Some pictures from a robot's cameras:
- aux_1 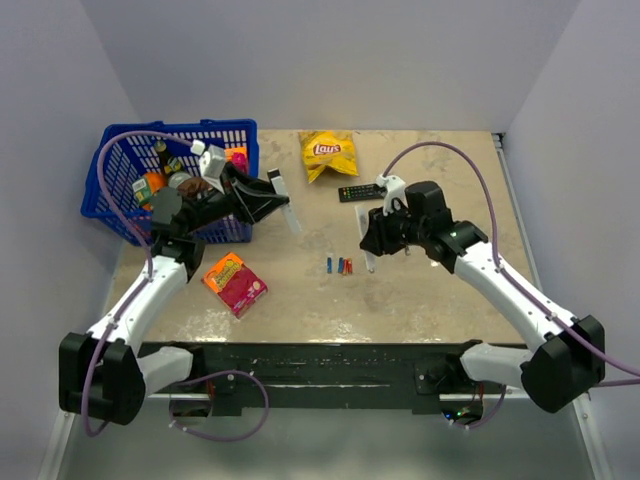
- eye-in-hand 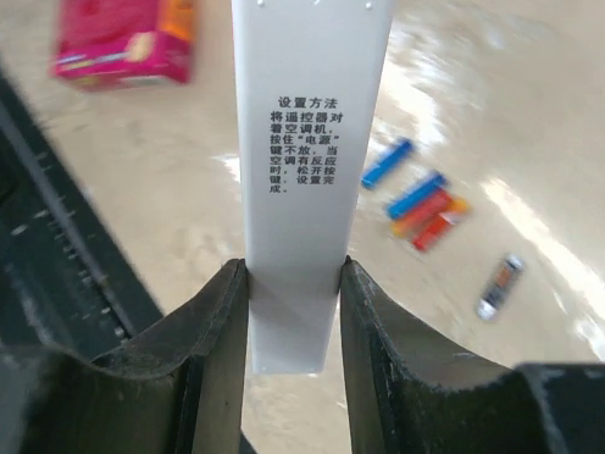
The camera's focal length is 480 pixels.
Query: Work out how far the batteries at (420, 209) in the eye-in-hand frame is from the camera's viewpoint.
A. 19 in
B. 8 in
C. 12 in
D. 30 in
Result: C.
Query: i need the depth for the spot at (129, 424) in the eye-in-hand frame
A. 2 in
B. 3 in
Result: A.
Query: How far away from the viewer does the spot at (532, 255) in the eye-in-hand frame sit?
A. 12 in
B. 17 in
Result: A.
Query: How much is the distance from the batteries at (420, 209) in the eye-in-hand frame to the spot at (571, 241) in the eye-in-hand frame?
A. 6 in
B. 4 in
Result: B.
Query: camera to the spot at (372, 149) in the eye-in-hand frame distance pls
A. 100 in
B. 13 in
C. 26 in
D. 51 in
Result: B.
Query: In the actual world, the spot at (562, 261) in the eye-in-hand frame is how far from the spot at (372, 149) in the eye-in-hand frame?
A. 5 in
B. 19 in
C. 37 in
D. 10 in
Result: A.
